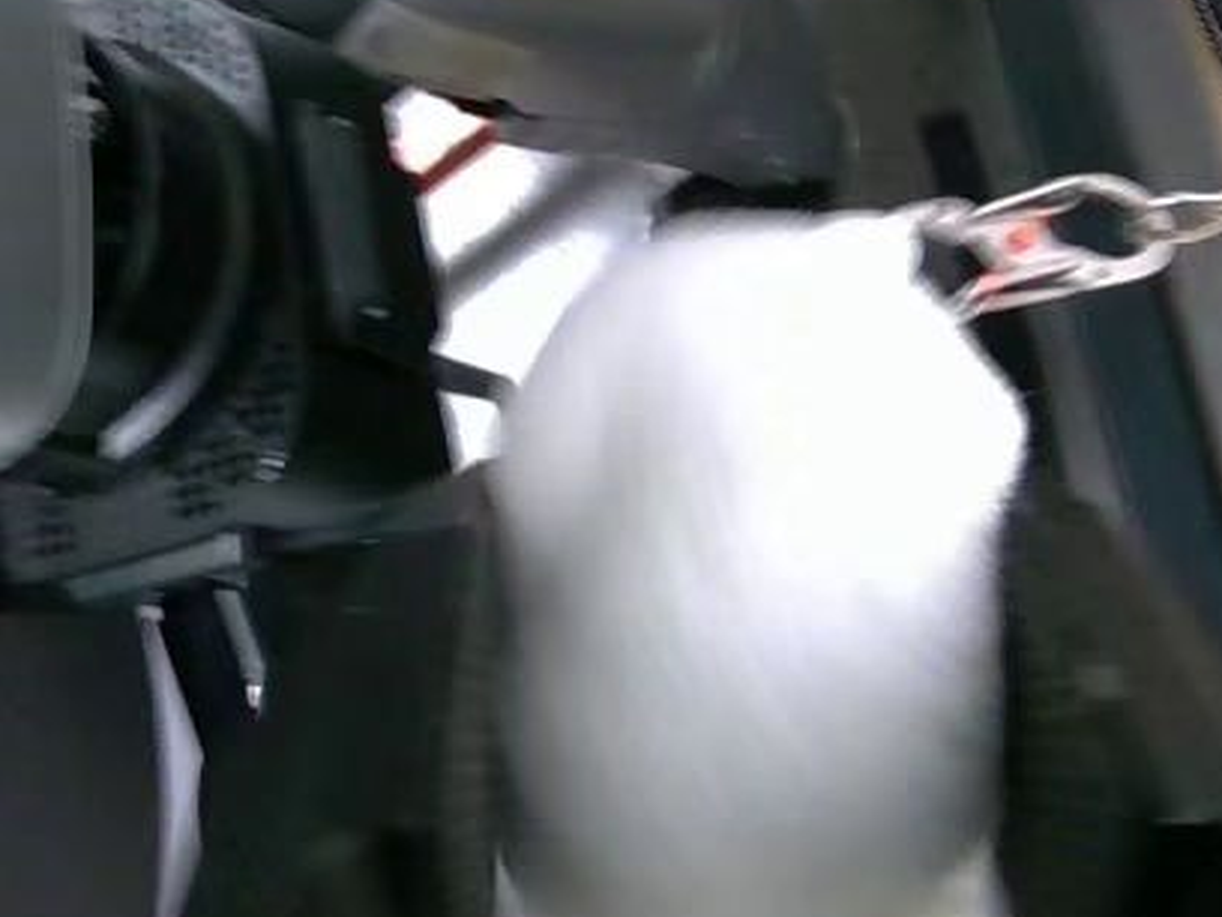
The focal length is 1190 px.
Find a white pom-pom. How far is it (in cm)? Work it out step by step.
Pixel: (762, 448)
Opposite edges: (510, 574), (994, 614)
Span in the image = √((994 - 510)² + (614 - 574)²) = 486 px
True span ≈ 3.3 cm
Depth = focal length · true span / span in the image = 1190 · 3.3 / 486 = 8.1 cm
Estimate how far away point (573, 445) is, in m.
0.087
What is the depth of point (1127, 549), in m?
0.075
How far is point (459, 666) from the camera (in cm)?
6.8
